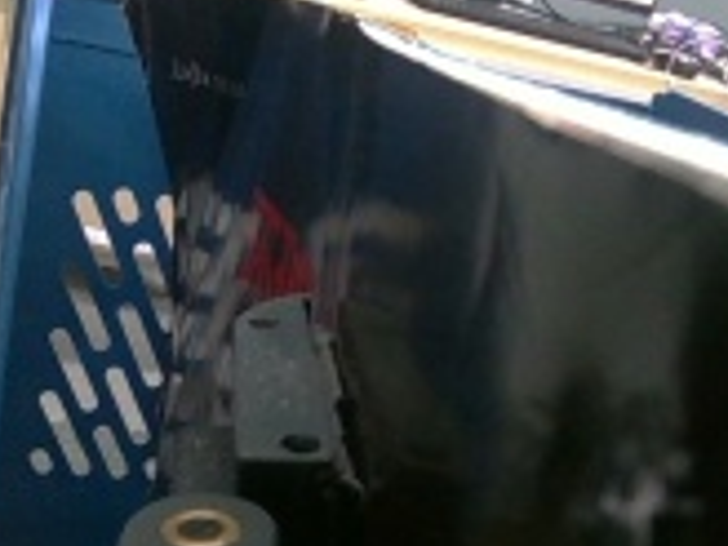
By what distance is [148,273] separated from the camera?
9.62 inches

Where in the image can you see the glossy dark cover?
(676, 526)

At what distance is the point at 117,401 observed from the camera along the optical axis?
0.257m

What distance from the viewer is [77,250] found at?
0.234 metres

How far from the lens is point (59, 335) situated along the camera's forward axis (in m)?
0.242

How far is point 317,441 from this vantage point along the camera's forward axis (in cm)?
8.6

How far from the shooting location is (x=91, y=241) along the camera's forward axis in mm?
234

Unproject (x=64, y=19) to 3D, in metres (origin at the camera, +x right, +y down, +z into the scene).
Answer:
(-0.067, -0.056, 0.210)

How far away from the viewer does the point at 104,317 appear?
0.245m

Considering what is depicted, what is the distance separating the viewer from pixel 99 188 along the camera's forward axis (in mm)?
230
